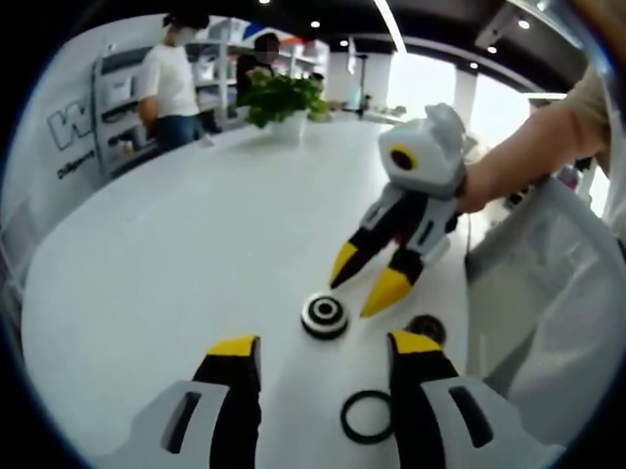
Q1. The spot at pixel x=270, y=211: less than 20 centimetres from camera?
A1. No

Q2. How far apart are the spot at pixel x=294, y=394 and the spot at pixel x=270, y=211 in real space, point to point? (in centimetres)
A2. 27.2 centimetres

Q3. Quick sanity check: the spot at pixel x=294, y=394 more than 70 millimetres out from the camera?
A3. Yes

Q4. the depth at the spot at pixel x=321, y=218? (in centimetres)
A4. 32.2 centimetres

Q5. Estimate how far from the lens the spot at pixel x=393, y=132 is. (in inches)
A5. 6.0 inches

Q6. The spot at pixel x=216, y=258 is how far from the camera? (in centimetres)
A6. 24.5 centimetres

